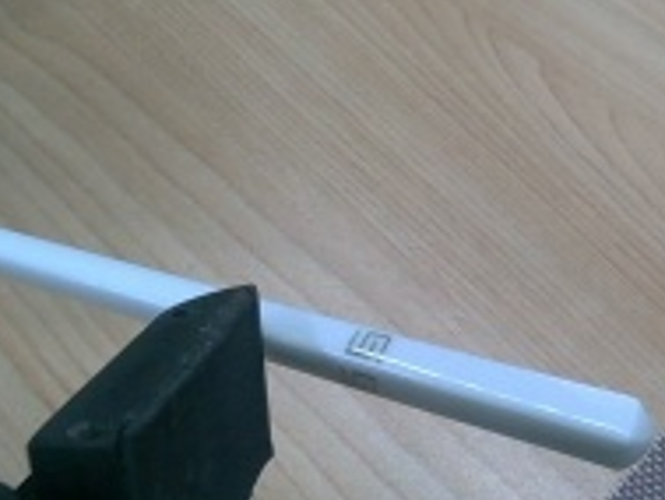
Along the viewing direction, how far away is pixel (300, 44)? 266 millimeters or so.
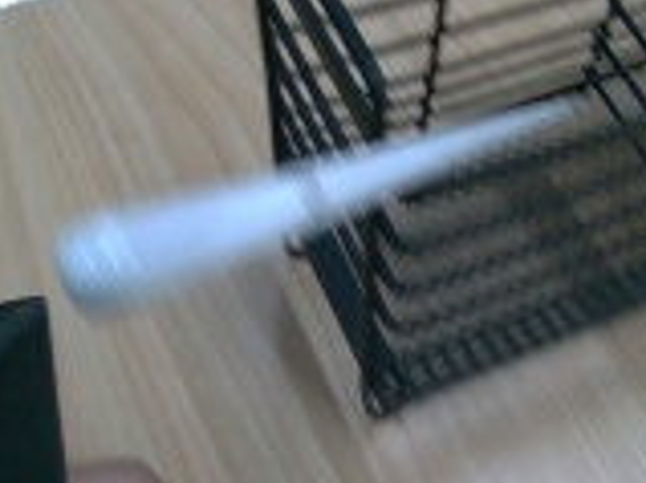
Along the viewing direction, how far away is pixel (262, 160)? 319 millimeters or so.
